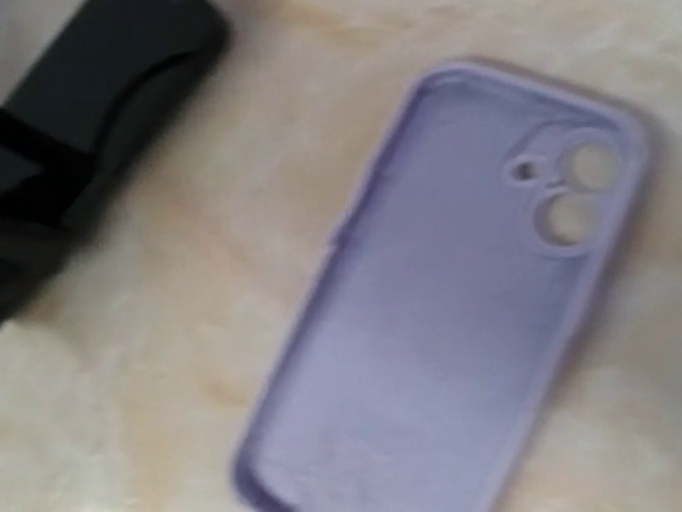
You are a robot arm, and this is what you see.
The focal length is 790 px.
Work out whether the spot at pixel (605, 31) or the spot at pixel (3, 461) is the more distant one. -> The spot at pixel (3, 461).
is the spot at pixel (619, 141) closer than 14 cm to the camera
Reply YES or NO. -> NO.
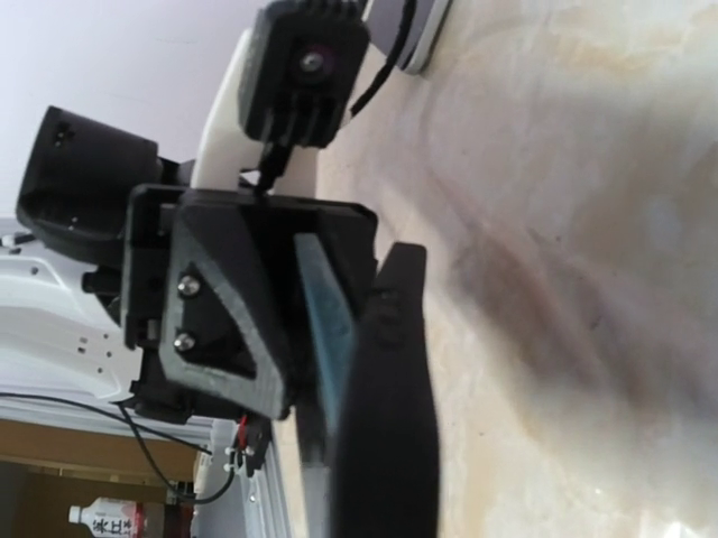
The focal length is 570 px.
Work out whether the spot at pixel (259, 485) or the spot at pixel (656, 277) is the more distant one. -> The spot at pixel (259, 485).
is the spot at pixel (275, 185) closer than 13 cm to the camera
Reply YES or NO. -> NO.
